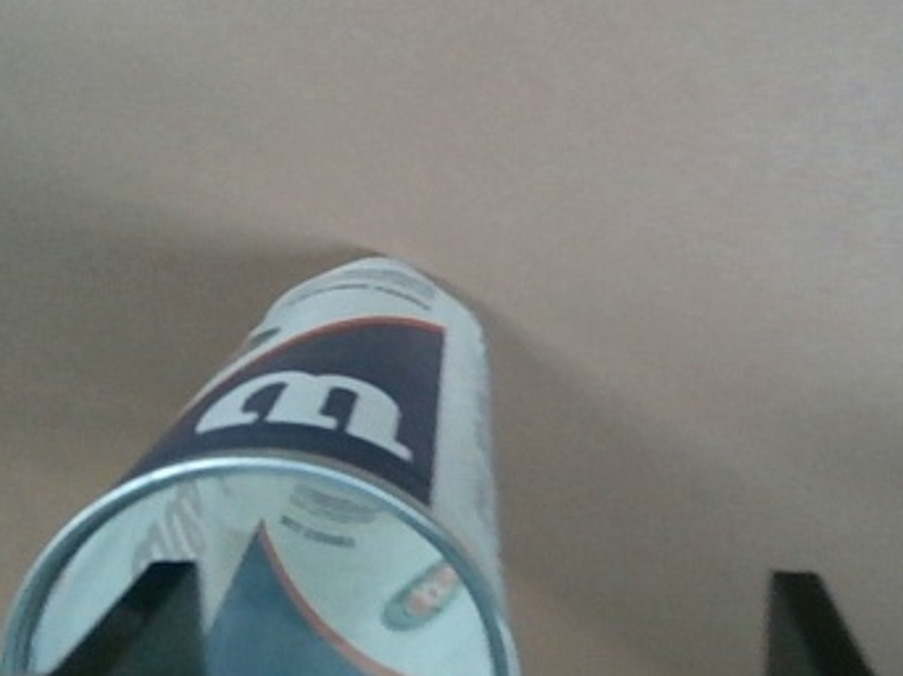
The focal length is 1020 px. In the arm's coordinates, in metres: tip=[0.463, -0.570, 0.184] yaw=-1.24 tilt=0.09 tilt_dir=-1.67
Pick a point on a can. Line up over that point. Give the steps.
Can: pixel (322, 480)
Spot straight below the gripper: (486, 633)
Offset right in the image: about -0.024 m
Offset up in the image: about 0.029 m
Image right, in the arm's axes = (cos(yaw), sin(yaw)) = (cos(-1.24), sin(-1.24)) = (0.325, -0.946)
Image up, in the arm's axes = (-sin(yaw), cos(yaw)) = (0.946, 0.325)
Move = offset right * image right + offset up * image up = -0.024 * (0.325, -0.946) + 0.029 * (0.946, 0.325) = (0.020, 0.032) m
New position = tip + move = (0.463, -0.570) + (0.020, 0.032) = (0.483, -0.538) m
Length of the move = sqrt(0.020^2 + 0.032^2) = 0.038 m
Lined up before the move (within 0.02 m)? 0.038 >= 0.02, so no
